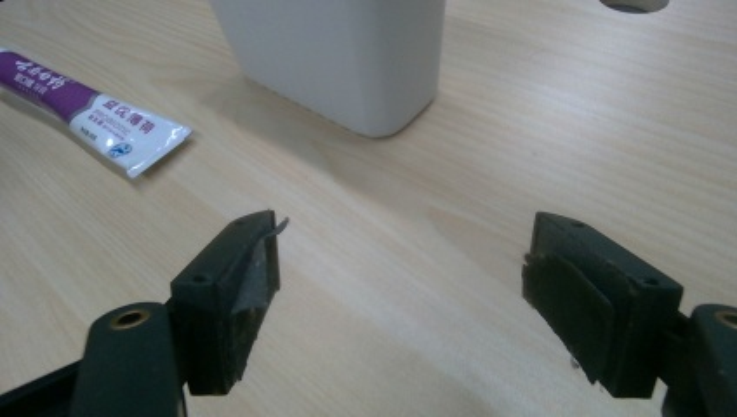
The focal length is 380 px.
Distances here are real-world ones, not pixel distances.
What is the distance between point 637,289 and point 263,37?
0.224 m

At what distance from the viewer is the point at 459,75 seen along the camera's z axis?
0.260 meters

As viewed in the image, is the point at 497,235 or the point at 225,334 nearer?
the point at 225,334

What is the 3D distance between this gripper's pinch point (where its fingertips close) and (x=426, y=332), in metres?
0.070

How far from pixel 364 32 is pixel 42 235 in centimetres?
20.9

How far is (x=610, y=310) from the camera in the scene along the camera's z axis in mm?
67

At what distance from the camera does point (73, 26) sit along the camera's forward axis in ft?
1.157

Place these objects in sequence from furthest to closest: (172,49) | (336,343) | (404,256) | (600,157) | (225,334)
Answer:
1. (172,49)
2. (600,157)
3. (404,256)
4. (336,343)
5. (225,334)

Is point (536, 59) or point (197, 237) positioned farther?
point (536, 59)

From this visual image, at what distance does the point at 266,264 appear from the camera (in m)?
0.087

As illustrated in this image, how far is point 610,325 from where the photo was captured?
0.067 metres

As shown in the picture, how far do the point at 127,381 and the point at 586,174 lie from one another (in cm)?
21.8

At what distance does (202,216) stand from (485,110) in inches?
7.13

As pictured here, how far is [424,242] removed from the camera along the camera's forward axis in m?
0.187

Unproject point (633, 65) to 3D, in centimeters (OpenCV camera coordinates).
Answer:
(17.8, -9.6, 25.1)

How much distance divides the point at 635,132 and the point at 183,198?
0.264 meters

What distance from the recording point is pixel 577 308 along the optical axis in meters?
0.077

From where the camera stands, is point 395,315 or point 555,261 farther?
point 395,315

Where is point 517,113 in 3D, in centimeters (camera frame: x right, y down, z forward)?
(9.3, -5.9, 23.4)

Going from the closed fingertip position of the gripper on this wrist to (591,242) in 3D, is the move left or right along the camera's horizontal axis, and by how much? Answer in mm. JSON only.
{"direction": "right", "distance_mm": 37}

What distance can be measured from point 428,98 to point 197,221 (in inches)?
6.05

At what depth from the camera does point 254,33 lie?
0.738 ft

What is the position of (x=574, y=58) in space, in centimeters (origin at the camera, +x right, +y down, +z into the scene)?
(14.3, -10.4, 26.1)

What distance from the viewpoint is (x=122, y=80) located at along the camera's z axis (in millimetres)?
294

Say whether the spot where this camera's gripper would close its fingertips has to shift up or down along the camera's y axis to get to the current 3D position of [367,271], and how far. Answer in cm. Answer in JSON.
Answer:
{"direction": "down", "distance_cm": 2.4}

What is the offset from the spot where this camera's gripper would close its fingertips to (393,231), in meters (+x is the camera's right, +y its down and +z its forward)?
(0.004, 0.006, 0.080)

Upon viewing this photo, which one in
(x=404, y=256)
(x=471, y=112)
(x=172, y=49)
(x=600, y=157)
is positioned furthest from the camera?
(x=172, y=49)
